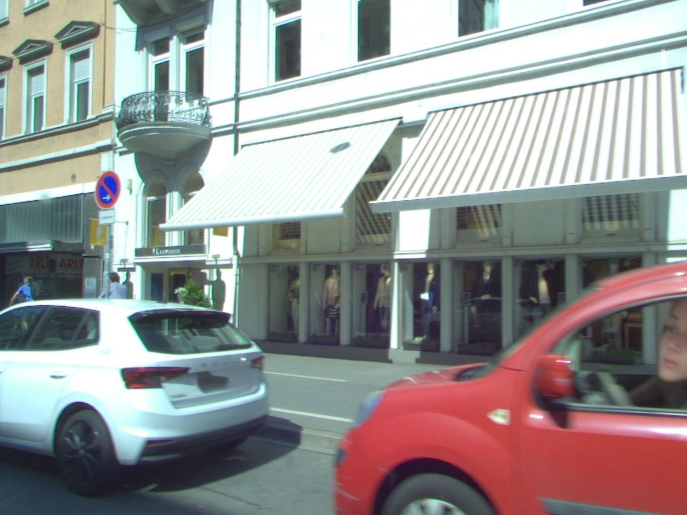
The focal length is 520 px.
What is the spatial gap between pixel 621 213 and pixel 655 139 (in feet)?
8.63

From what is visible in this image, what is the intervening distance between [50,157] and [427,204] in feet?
49.3

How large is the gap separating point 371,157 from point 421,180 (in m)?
1.81

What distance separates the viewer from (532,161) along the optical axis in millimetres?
7827

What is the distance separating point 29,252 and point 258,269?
965 centimetres

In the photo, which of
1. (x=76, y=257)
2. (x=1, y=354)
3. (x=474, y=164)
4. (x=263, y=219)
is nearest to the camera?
(x=1, y=354)

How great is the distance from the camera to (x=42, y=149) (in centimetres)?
1849

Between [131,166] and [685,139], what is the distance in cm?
1408

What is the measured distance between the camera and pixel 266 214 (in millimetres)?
9746

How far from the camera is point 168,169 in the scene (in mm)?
14921

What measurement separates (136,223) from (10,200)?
258 inches

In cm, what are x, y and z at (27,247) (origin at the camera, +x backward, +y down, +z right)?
(-1649, -27, -962)

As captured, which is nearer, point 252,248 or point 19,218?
point 252,248

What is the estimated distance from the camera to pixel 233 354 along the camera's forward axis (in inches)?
180

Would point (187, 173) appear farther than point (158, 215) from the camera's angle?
No

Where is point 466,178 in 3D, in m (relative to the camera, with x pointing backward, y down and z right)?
(-8.11, -1.18, 1.93)

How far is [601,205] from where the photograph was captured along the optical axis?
9.70 metres

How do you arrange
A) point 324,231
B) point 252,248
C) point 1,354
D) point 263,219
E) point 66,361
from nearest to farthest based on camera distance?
point 66,361, point 1,354, point 263,219, point 324,231, point 252,248

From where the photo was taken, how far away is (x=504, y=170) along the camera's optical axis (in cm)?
789

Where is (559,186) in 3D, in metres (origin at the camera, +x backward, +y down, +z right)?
(-6.94, -0.92, 2.92)

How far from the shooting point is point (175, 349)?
4.17 metres

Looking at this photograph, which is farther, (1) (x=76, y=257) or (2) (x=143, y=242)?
(1) (x=76, y=257)

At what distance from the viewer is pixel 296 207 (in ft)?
31.2
